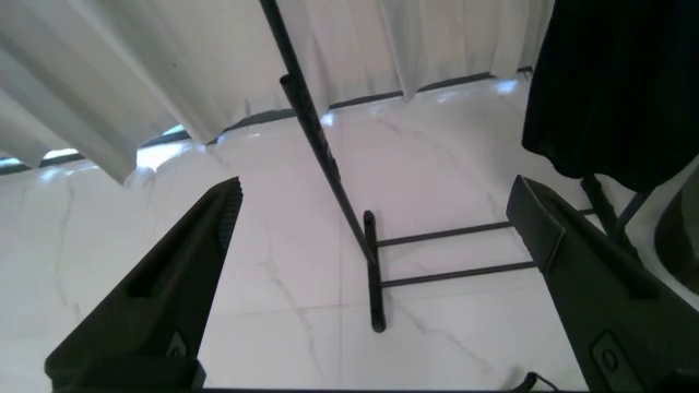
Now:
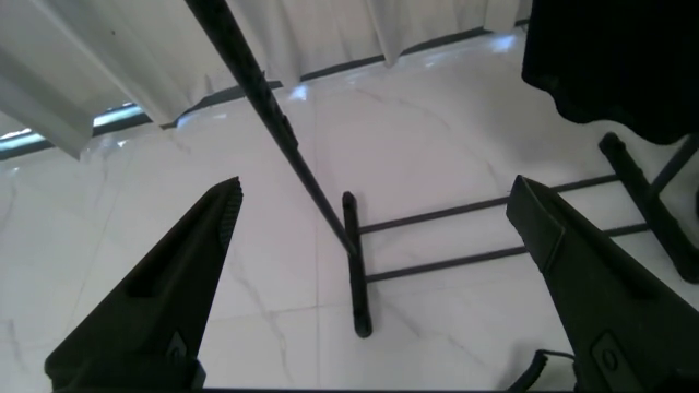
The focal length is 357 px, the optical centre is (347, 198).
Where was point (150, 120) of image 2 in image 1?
[189, 136]
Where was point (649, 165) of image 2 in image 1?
[619, 202]
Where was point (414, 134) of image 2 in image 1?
[426, 163]
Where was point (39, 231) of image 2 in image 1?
[96, 229]
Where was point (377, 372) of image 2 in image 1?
[389, 361]
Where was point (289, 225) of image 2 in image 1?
[317, 236]
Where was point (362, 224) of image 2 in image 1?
[379, 238]
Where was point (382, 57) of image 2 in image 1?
[401, 93]
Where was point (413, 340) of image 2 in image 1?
[419, 336]
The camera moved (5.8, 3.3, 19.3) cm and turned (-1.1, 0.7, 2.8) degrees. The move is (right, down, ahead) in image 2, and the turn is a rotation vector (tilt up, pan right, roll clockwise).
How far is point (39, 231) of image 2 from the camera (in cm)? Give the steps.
Match in image 1: (96, 229)
Lens distortion: small
With the camera's turn undone = (96, 229) rotated by (1.1, -0.7, -2.8) degrees = (92, 235)
Disparity in x = 92 − 39 = 53 px
Pixels from centre = 92 − 347 = -255 px
Depth = (focal length × move right − pixels from centre × move ahead) / disparity = (357 × 5.8 − (-255) × 19.3) / 53 = (2070.6 − (-4921.5)) / 53 = 6992.1 / 53 = 131.9 cm
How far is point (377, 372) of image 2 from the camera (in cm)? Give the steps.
Match in image 1: (389, 361)
Lens distortion: small
With the camera's turn undone = (389, 361) rotated by (1.1, -0.7, -2.8) degrees = (392, 350)
Disparity in y = 350 − 372 = -22 px
Pixels from centre = 350 − 198 = 152 px
Depth = (focal length × move down − pixels from centre × move ahead) / disparity = (357 × 3.3 − 152 × 19.3) / (-22) = (1178.1 − 2933.6) / (-22) = -1755.5 / (-22) = 79.8 cm
